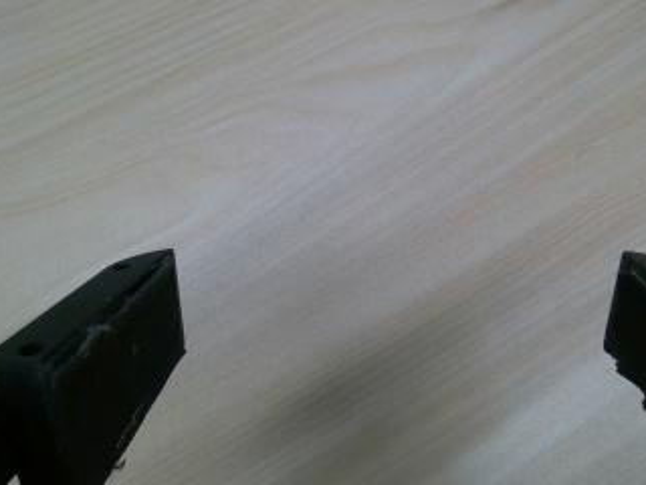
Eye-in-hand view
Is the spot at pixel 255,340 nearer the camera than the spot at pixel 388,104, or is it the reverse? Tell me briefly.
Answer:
The spot at pixel 255,340 is the nearer one.
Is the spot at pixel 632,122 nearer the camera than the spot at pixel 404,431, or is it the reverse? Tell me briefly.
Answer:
The spot at pixel 404,431 is the nearer one.
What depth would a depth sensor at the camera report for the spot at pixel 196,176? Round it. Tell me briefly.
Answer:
It's roughly 16 cm from the lens.
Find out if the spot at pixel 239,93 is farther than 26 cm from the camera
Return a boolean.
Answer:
false
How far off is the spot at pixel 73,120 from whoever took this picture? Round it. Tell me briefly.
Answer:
Maybe 17 cm.
